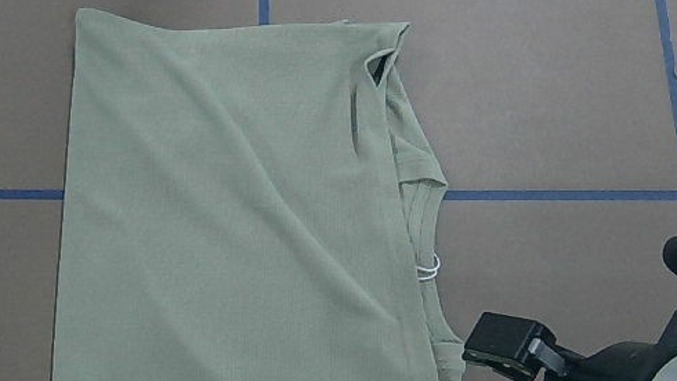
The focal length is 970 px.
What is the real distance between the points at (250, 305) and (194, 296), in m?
0.051
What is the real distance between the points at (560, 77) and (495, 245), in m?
0.191
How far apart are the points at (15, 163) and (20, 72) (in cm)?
10.1
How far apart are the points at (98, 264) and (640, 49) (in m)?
0.578
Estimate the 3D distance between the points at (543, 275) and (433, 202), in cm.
12.0
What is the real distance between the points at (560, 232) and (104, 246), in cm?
41.6
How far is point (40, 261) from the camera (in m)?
0.874
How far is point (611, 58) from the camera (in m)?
0.961
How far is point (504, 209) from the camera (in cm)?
89.3
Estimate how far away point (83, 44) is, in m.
0.946
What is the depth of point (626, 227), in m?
0.891
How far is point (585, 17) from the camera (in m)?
0.975
